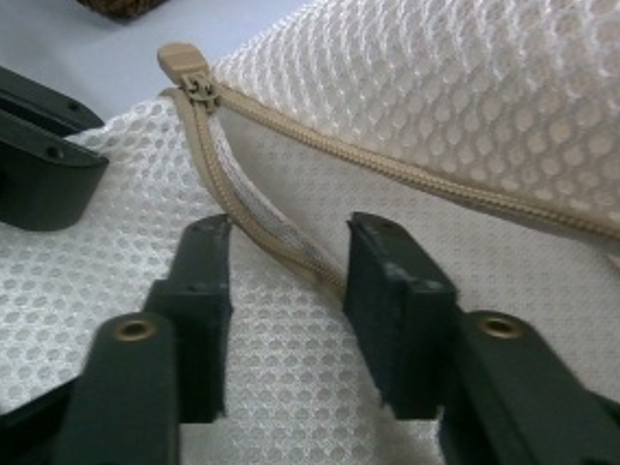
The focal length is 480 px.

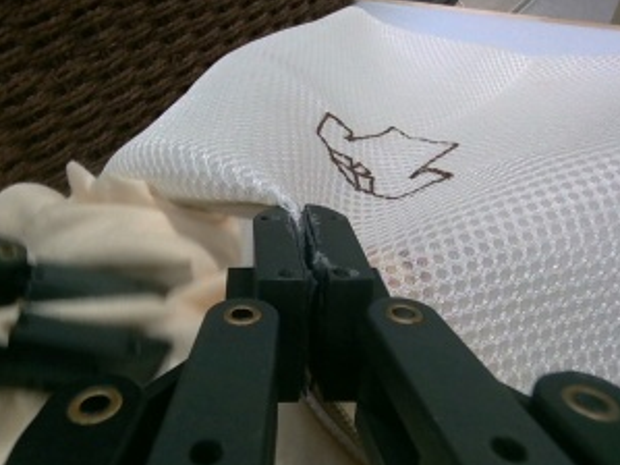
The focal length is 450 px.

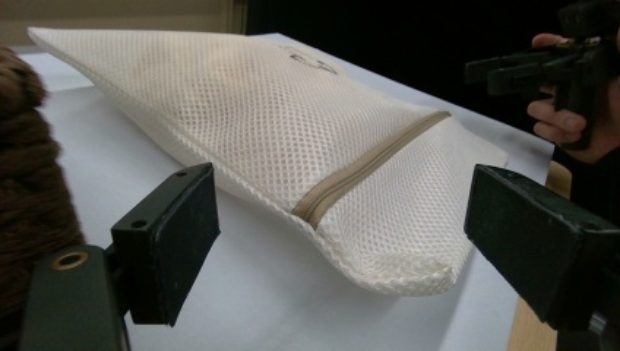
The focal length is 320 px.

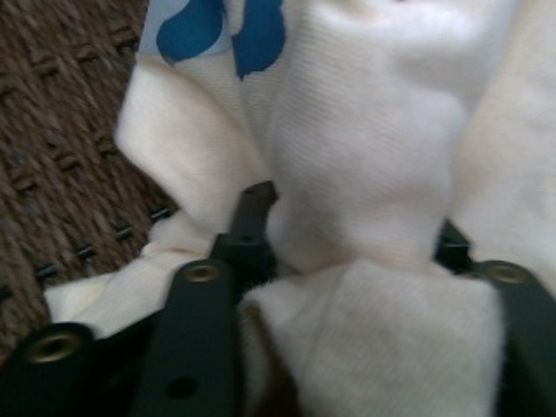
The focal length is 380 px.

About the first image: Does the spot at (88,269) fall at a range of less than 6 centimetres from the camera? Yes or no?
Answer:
No.
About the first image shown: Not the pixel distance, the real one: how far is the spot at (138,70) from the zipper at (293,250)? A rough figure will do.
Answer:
10 centimetres.
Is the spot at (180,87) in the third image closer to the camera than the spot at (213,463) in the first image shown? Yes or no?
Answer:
No.
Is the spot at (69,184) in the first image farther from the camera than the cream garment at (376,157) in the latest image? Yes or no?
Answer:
Yes.
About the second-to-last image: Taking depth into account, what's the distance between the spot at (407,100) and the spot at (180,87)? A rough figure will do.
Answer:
33 centimetres.
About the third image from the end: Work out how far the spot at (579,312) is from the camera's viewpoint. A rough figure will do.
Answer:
13 centimetres.
